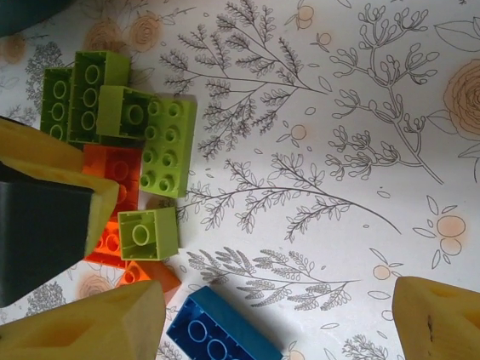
- Jaw opening for the square green brick at column 148, row 231?
- 3.7 centimeters
- At what distance from the camera does the blue brick at column 214, row 335 appear?
- 19.2 centimeters
- what's the real distance the blue brick at column 214, row 335 to the square green brick at column 148, row 231
- 7.4 centimeters
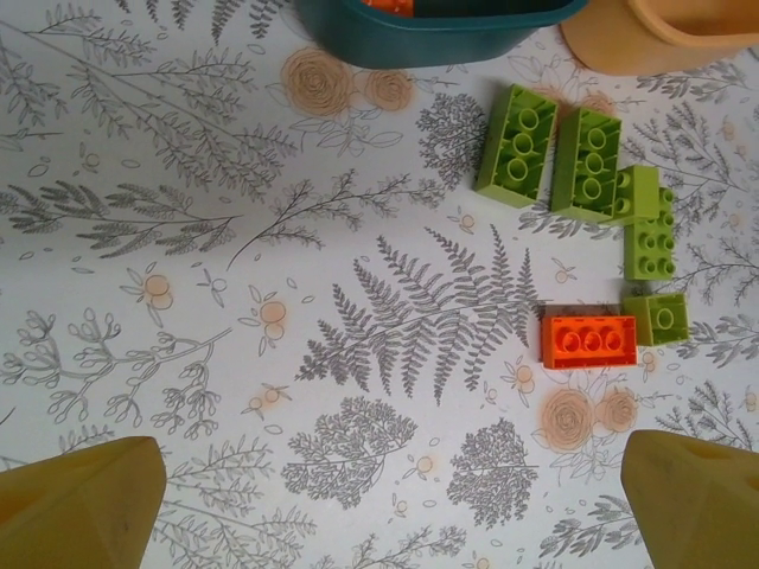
- Jaw opening for the orange lego at column 575, row 343?
- 3.1 centimeters
- At what distance from the camera does the orange lego at column 575, row 343 appear?
- 28.3 centimeters
- what's the real distance the teal bin at column 454, row 32 to the orange lego at column 575, row 343
- 18.9 centimeters
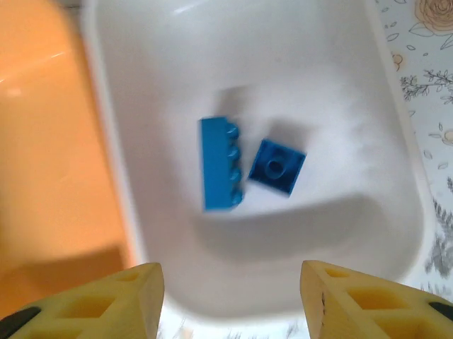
- Jaw opening for the small blue brick at column 277, row 165?
- 3.2 centimeters
- At what distance from the camera does the small blue brick at column 277, row 165 appear?
- 19.2 centimeters
- what's the real distance the orange bin at column 64, row 241 to the small blue brick at column 277, row 165
- 20.0 centimeters
